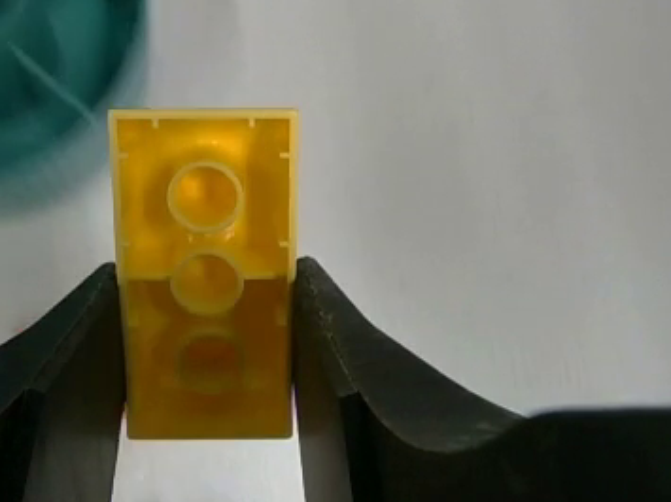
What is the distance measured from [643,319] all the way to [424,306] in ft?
0.375

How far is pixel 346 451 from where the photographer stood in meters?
0.076

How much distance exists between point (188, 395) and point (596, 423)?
0.110 m

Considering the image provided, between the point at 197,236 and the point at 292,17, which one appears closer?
the point at 197,236

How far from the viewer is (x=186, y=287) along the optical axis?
5.10 inches

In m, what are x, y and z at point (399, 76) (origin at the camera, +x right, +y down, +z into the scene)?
(0.033, -0.091, 0.390)

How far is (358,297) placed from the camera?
1.210ft

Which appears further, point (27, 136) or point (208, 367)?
point (27, 136)

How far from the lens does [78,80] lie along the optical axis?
33.2cm

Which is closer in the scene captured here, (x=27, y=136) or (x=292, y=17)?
(x=27, y=136)

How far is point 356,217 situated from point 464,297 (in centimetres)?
6.6

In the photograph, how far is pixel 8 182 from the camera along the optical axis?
0.849 ft

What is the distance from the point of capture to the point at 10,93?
28.9 cm

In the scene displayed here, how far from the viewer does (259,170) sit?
0.128m

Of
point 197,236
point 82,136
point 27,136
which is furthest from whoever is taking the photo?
point 27,136

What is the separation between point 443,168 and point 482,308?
7.2 centimetres

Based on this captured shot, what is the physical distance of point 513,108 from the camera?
402 millimetres

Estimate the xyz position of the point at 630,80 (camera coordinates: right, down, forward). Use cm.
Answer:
(15.9, -9.4, 42.0)

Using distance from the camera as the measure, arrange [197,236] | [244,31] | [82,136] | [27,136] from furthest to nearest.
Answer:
[244,31] > [27,136] > [82,136] > [197,236]

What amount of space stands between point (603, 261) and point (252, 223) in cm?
31.1

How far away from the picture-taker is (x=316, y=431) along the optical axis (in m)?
0.105

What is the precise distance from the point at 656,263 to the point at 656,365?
51mm

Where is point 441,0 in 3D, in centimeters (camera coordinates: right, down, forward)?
(5.7, -13.5, 40.2)
